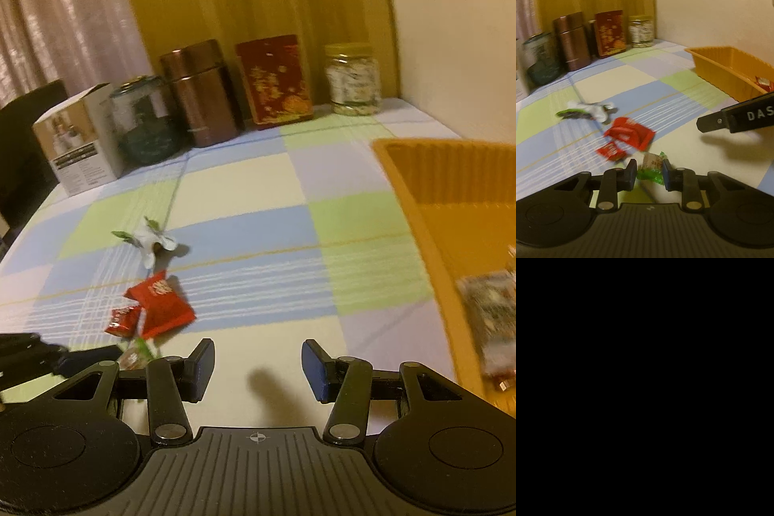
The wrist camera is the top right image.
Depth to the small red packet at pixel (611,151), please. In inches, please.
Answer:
7.4 in
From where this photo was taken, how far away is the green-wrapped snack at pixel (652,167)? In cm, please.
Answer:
14.6 cm
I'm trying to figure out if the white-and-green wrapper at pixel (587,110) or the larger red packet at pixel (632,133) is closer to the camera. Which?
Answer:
The larger red packet
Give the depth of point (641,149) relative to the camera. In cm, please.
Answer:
19.4 cm
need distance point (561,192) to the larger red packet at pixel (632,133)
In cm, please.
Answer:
13.8 cm
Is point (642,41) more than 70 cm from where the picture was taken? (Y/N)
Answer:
N
